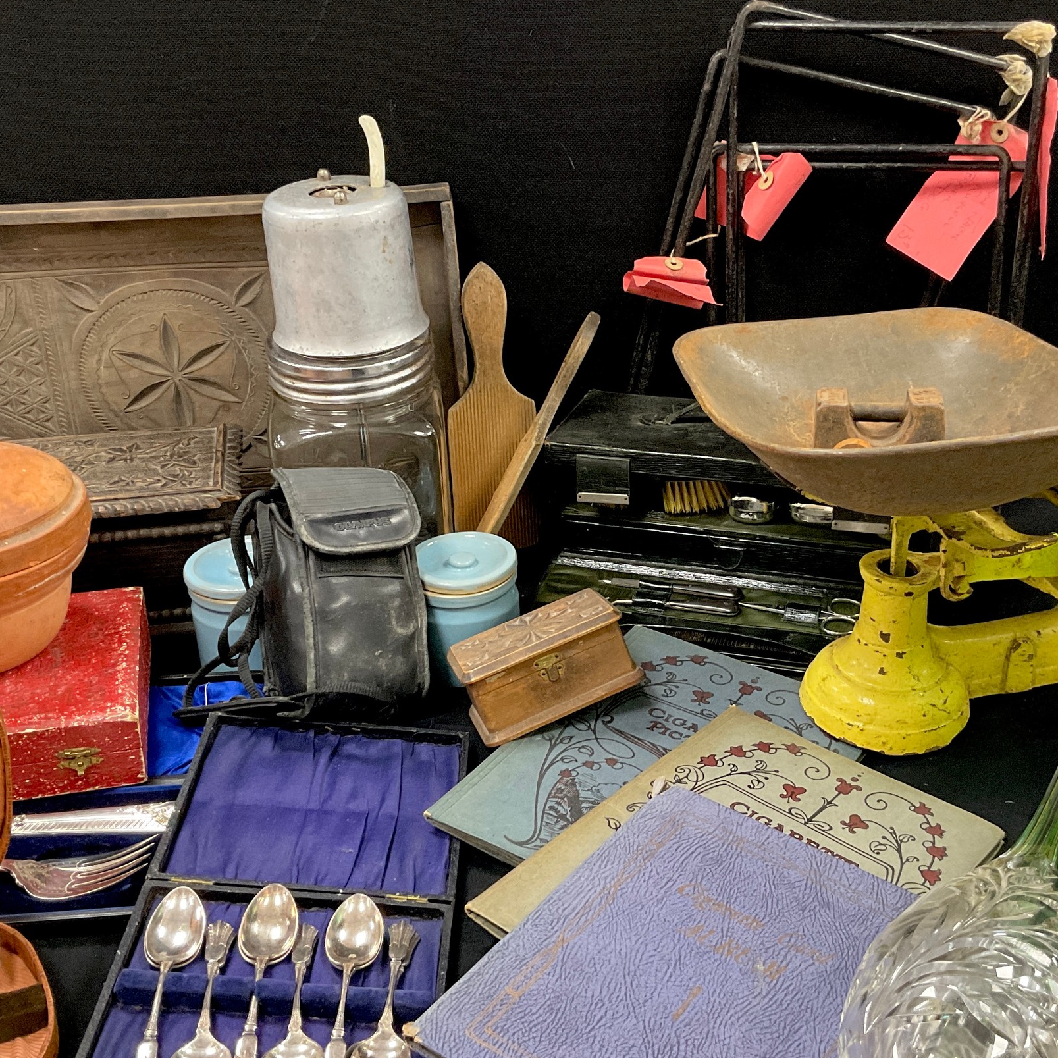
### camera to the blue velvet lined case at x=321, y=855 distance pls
That's 89.9 centimetres.

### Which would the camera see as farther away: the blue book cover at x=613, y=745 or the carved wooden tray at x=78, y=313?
It's the carved wooden tray.

